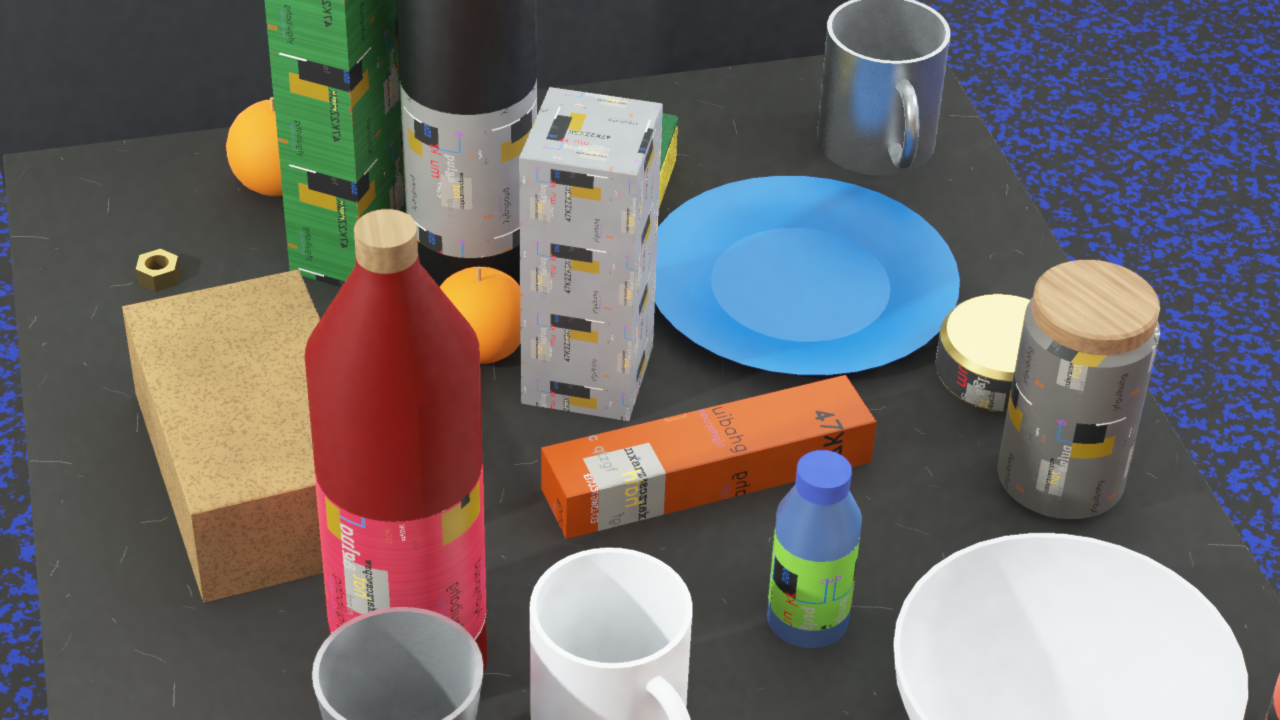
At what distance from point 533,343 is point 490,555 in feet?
0.474

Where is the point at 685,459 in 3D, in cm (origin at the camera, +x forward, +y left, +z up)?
(140.0, -2.7, -6.0)

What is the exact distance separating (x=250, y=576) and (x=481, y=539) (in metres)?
0.178

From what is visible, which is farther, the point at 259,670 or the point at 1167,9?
the point at 1167,9

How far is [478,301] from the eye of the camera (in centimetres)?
147.6

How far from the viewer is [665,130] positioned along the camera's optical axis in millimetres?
1648

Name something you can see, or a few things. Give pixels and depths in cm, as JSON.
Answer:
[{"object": "bottle", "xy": [398, 438], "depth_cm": 115.0}]

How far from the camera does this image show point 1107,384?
4.400 ft

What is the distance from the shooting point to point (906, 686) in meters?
1.228

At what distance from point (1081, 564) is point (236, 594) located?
1.603 feet

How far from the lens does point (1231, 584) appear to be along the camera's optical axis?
1384 mm

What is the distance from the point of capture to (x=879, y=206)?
163.1 centimetres

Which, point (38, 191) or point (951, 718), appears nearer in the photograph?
point (951, 718)

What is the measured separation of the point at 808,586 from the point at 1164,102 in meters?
2.008

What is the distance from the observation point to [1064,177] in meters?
3.019

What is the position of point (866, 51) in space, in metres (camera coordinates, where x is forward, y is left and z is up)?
(1.710, -0.167, 0.227)

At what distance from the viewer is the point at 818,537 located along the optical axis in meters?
1.281

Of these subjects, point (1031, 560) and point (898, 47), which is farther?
point (898, 47)
